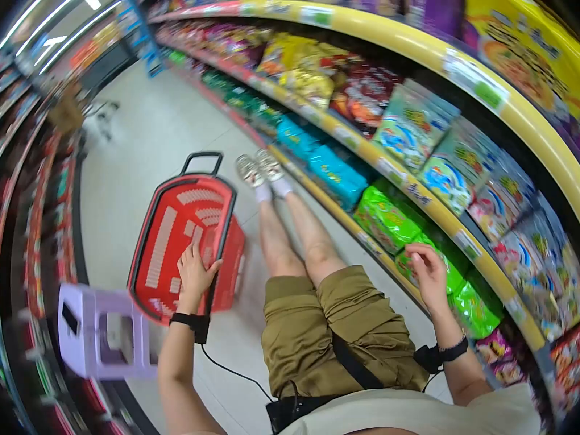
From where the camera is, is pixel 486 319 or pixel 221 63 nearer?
pixel 486 319

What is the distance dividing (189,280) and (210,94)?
3.520 feet

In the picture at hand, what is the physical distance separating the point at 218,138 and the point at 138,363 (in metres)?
1.191

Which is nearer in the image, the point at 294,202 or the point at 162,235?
the point at 162,235

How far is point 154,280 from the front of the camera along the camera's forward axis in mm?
638

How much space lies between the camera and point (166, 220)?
0.700 meters

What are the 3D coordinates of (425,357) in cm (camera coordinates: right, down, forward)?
(25.3, 26.2, 30.0)

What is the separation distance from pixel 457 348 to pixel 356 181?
51.3cm

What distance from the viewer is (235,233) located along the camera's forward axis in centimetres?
78.8

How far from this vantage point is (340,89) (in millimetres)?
491

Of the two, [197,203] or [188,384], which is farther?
[197,203]

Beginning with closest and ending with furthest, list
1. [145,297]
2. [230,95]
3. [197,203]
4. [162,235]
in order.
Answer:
[145,297], [162,235], [197,203], [230,95]

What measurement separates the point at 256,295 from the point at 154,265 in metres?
0.438

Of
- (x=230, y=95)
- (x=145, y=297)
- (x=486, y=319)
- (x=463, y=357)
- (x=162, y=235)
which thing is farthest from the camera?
(x=230, y=95)

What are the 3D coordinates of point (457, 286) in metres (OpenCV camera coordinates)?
(0.458, 0.190, 0.465)

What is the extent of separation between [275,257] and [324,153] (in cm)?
35.5

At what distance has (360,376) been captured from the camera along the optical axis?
0.335 m

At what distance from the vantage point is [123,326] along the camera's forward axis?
795mm

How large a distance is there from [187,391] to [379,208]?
60.9 cm

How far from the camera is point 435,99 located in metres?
0.336

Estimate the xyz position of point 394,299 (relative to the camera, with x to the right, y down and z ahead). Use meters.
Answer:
(0.391, 0.307, 0.733)

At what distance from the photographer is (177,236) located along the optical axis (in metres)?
0.761

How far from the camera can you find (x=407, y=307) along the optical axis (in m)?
0.715
